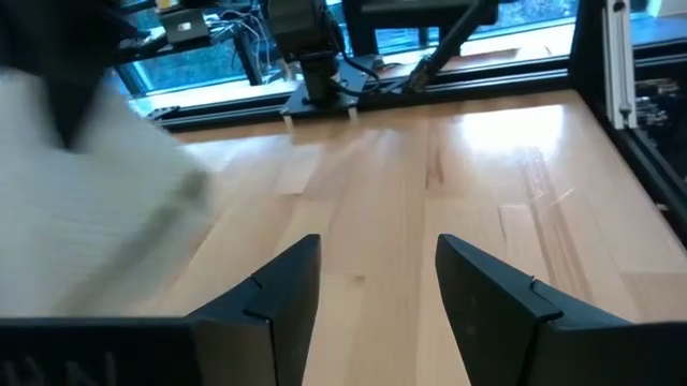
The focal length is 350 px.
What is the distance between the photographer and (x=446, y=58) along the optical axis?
46.3 cm

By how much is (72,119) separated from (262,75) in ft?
7.596

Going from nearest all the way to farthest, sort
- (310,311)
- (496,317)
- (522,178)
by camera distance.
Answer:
(496,317), (310,311), (522,178)

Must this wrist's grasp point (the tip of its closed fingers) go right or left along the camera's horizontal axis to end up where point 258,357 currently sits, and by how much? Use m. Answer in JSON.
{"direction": "left", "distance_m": 0.023}

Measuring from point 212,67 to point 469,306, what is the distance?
387.6 cm

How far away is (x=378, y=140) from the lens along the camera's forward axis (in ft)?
1.540

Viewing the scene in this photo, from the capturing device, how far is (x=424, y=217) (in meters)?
0.339

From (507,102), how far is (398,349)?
0.377m

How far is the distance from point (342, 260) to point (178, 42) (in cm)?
191.6

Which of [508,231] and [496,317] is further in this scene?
[508,231]

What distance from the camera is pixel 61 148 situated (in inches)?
7.13

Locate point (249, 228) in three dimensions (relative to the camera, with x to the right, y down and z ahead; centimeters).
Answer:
(-10.7, 3.6, 38.3)

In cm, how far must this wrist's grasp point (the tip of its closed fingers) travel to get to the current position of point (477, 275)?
3.6

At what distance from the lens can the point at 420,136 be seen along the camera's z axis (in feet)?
1.487

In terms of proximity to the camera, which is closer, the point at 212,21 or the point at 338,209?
the point at 338,209

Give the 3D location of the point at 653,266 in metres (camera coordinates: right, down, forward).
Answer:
(0.223, 0.051, 0.250)

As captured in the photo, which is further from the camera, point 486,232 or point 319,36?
point 319,36

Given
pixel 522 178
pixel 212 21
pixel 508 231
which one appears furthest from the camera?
pixel 212 21

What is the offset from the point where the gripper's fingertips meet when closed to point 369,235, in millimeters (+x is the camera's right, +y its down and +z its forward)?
(12, 18, 226)

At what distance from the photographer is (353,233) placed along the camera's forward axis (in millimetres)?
343

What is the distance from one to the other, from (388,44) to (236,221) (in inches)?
26.98

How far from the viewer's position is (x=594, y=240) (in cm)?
27.7

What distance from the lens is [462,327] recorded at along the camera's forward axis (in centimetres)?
8.8

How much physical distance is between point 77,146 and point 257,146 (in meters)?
0.355

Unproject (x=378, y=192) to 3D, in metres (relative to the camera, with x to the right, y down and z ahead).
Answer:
(0.035, -0.004, 0.385)

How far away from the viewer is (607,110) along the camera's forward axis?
0.388 metres

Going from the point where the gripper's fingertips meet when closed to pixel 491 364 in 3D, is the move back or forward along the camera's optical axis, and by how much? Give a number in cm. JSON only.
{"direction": "back", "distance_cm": 3.5}
